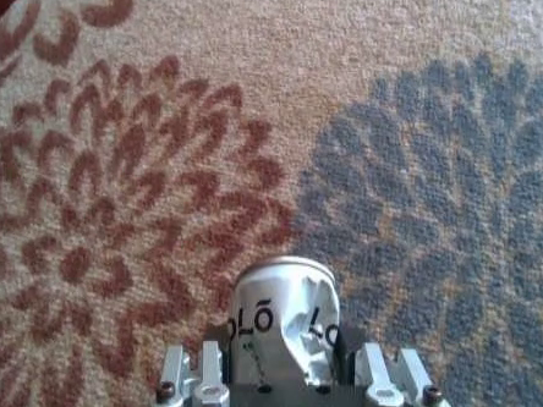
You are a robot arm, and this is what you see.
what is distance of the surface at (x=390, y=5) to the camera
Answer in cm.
33.9
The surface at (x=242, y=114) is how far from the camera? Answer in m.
0.302
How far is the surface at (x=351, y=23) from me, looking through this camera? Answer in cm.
33.4
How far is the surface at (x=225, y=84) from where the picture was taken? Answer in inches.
12.5
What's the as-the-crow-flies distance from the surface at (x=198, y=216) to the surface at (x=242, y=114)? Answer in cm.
7.4
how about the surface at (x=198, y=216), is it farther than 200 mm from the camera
Yes.
